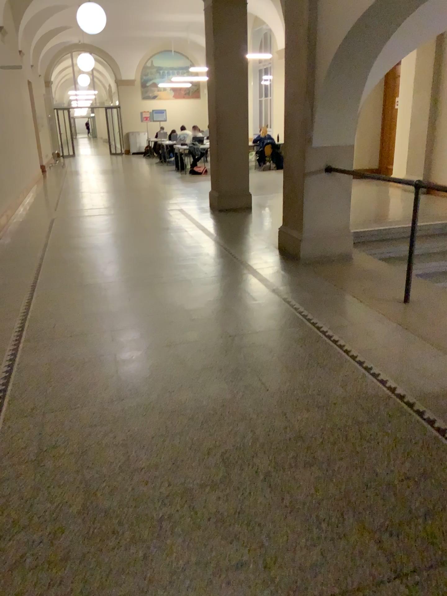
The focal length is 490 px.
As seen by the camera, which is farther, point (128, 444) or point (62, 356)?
point (62, 356)

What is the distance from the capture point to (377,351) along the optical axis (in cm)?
312

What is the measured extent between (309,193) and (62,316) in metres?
2.67

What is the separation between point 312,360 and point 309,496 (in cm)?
117

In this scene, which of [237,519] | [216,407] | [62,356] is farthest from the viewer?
[62,356]

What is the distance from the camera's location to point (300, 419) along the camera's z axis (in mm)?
2473

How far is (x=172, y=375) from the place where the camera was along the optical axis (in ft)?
9.68

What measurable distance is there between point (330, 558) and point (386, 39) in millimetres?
4060

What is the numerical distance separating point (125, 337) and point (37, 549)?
1.80 meters

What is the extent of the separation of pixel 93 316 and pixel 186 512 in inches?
87.3

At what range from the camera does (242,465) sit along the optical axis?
215cm

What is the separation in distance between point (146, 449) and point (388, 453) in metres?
1.09

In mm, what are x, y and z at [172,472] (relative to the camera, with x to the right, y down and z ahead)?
(-216, 781, 2125)

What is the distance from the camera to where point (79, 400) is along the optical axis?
2.71m

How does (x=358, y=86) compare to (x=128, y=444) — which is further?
(x=358, y=86)

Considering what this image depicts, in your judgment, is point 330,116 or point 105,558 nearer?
point 105,558

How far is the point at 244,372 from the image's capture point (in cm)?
295

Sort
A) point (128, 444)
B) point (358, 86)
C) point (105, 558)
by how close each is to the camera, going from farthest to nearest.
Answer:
point (358, 86) → point (128, 444) → point (105, 558)

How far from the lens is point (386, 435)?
2.32 m

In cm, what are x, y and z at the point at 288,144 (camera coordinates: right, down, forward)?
(66, -147, 492)

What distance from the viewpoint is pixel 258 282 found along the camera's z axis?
14.8 feet

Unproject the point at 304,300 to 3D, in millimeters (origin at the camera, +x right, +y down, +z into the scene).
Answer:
(673, 72, 4023)

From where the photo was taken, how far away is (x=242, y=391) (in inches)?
108
